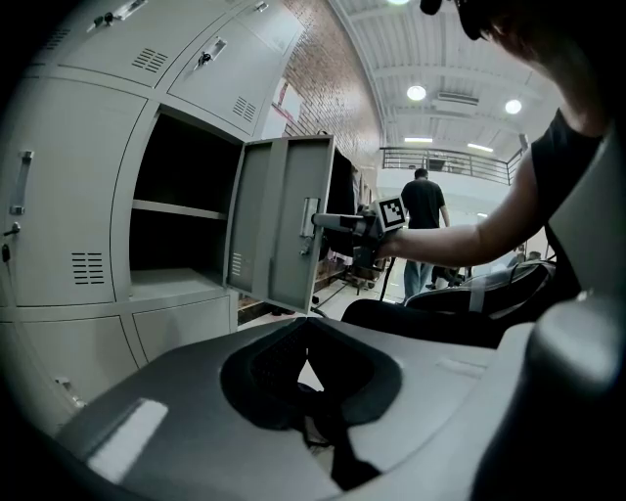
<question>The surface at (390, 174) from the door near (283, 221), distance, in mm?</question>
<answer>4713mm or so.</answer>
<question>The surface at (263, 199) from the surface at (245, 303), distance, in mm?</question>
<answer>979mm or so.</answer>
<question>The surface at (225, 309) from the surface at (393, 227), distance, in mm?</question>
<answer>493mm or so.</answer>
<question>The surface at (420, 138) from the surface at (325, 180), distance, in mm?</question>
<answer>5370mm or so.</answer>
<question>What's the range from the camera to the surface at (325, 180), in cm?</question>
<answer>Maybe 31.3cm.</answer>
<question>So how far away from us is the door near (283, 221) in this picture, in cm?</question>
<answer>Estimated at 34.5cm.</answer>
